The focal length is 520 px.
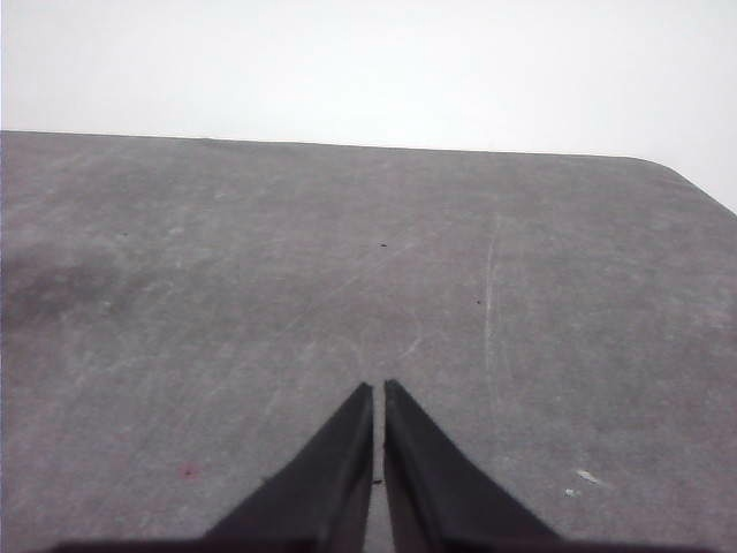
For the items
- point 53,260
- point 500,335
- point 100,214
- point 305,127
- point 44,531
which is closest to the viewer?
point 44,531

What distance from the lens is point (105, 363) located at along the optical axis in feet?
1.02

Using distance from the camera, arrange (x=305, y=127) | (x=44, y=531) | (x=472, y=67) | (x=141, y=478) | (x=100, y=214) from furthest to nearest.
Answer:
(x=305, y=127) → (x=472, y=67) → (x=100, y=214) → (x=141, y=478) → (x=44, y=531)

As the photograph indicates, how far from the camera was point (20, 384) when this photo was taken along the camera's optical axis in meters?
0.29

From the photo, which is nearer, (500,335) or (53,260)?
(500,335)

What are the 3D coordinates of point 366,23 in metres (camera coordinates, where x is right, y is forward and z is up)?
(-0.014, 0.628, 0.302)

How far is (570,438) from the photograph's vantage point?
278mm

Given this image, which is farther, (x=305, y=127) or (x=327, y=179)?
(x=305, y=127)

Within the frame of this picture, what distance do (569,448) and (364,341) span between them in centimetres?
13.6

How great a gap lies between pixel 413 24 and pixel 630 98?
11.31 inches

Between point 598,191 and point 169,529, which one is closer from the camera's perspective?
point 169,529

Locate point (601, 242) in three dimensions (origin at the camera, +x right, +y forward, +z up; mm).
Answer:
(205, 481, 30)

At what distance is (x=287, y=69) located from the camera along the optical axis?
0.66 metres

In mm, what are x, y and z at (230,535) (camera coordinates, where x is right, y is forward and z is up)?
(-19, 67, -33)

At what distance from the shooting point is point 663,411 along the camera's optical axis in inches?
11.69

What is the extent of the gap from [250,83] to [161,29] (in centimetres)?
11.8

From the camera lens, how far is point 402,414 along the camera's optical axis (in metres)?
0.11

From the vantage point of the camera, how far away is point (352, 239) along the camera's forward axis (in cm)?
46.4

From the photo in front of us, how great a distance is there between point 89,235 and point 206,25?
1.071 ft

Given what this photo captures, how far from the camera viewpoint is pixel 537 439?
276 mm

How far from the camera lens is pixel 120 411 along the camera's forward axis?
10.97 inches

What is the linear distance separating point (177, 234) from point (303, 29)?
325mm

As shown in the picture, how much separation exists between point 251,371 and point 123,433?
7.3 cm
